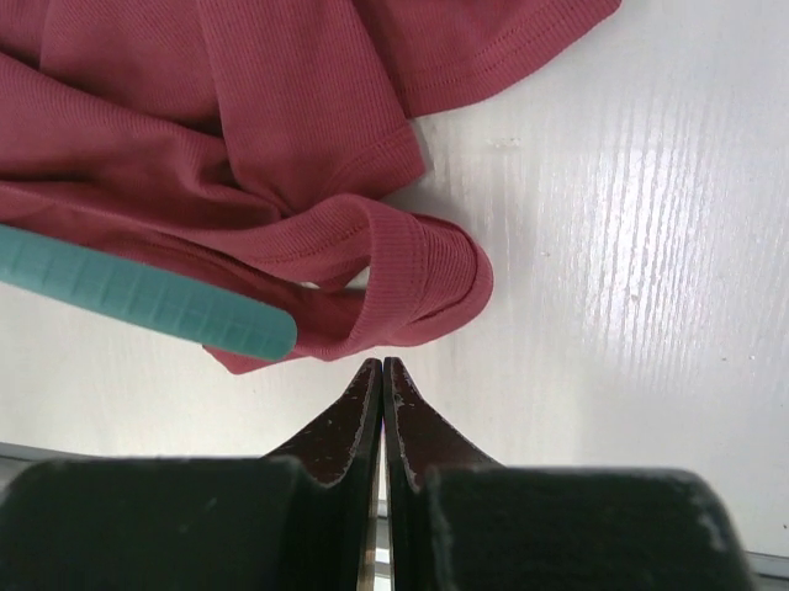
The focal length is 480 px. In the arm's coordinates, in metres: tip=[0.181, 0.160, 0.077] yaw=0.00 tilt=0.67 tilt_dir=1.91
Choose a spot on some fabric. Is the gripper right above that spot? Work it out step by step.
Fabric: at (220, 142)
Spot straight below the gripper: (407, 331)
Gap right in the image ≈ -0.077 m
Gap up in the image ≈ 0.069 m
Image right, in the arm's axes = (cos(yaw), sin(yaw)) = (cos(0.00), sin(0.00)) = (1.000, 0.000)
Image up, in the arm's axes = (-sin(yaw), cos(yaw)) = (0.000, 1.000)
Move = gap right × image right + gap up × image up = -0.077 × (1.000, 0.000) + 0.069 × (0.000, 1.000) = (-0.077, 0.069) m
Target = tip + move = (0.181, 0.160) + (-0.077, 0.069) = (0.104, 0.229) m
Distance to move = √((-0.077)² + 0.069²) = 0.103 m
Lined up (within 0.02 m)? 0.103 ≥ 0.02, so no
